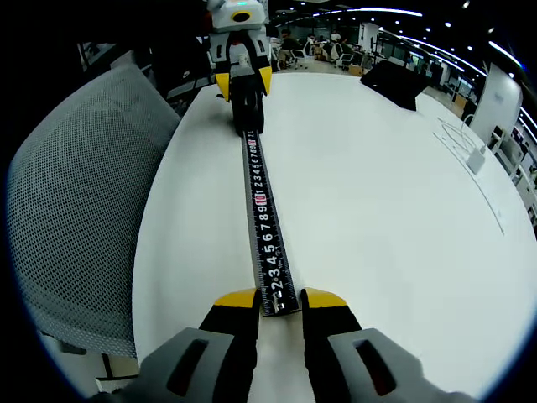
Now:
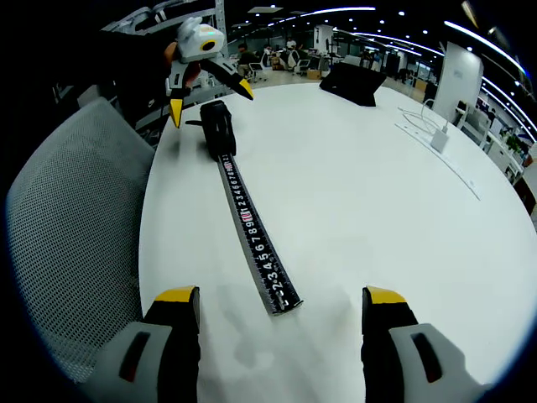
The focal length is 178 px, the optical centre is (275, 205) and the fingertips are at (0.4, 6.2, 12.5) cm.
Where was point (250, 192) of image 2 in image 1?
[270, 174]
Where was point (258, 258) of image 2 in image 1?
[262, 249]
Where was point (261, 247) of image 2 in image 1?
[269, 237]
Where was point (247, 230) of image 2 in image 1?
[258, 215]
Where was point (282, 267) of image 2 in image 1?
[287, 264]
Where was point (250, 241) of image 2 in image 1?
[258, 228]
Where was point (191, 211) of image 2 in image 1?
[205, 186]
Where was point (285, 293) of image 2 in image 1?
[284, 295]
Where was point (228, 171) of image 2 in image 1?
[251, 148]
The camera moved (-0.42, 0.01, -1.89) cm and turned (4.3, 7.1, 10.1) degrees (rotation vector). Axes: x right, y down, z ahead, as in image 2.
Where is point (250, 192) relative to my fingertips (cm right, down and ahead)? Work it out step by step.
Same point in image 1: (270, 174)
Lens distortion: small
Corrected for the turn = (270, 174) rotated by (-4.3, -7.1, -10.1) degrees = (244, 191)
Disparity in x = 244 - 250 = -6 px, too small to triangulate
Depth ~ 22.1 cm
Right of the camera = (x - centre x) * depth / focal length = (250 - 275) * 22.1 / 178 = -3.1 cm
Down from the camera = (y - centre y) * depth / focal length = (192 - 205) * 22.1 / 178 = -1.6 cm
Offset = (right, down, depth) - fingertips = (-3.1, -1.6, 22.1) - (0.4, 6.2, 12.5) = (-3.5, -7.8, 9.6) cm
Is that point where the fingertips would close? no
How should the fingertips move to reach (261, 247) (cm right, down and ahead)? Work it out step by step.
Same point in image 1: (269, 237)
Lens distortion: small
Corrected for the turn = (269, 237) rotated by (-4.3, -7.1, -10.1) degrees = (254, 254)
Disparity in x = 254 - 261 = -7 px, too small to triangulate
Depth ~ 16.0 cm
Right of the camera = (x - centre x) * depth / focal length = (261 - 275) * 16.0 / 178 = -1.3 cm
Down from the camera = (y - centre y) * depth / focal length = (247 - 205) * 16.0 / 178 = 3.8 cm
Offset = (right, down, depth) - fingertips = (-1.3, 3.8, 16.0) - (0.4, 6.2, 12.5) = (-1.7, -2.4, 3.5) cm
Is that point where the fingertips would close? no
